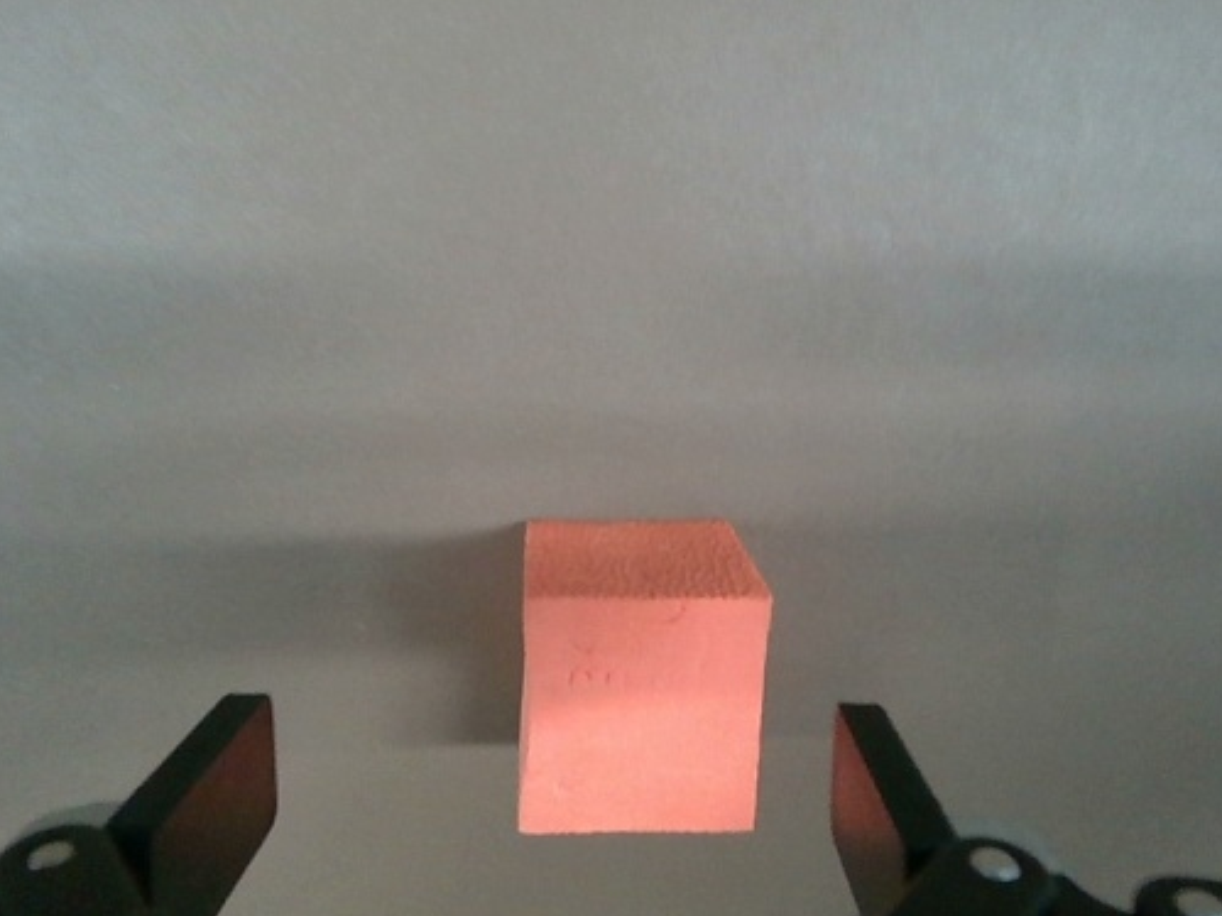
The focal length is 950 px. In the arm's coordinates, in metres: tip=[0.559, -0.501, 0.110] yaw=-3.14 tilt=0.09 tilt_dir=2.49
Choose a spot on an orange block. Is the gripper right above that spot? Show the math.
Orange block: pixel (647, 613)
Going straight down, the gripper lands at: (552, 632)
Gap right in the image: about 0.022 m
Gap up in the image: about 0.004 m
Image right, in the arm's axes = (cos(yaw), sin(yaw)) = (cos(-3.14), sin(-3.14)) = (-1.000, -0.002)
Image up, in the arm's axes = (-sin(yaw), cos(yaw)) = (0.002, -1.000)
Move = gap right * image right + gap up * image up = 0.022 * (-1.000, -0.002) + 0.004 * (0.002, -1.000) = (-0.022, -0.004) m
New position = tip + move = (0.559, -0.501) + (-0.022, -0.004) = (0.537, -0.505) m
Length of the move = sqrt((-0.022)^2 + (-0.004)^2) = 0.022 m
Lined up (within 0.02 m)? 0.022 >= 0.02, so no
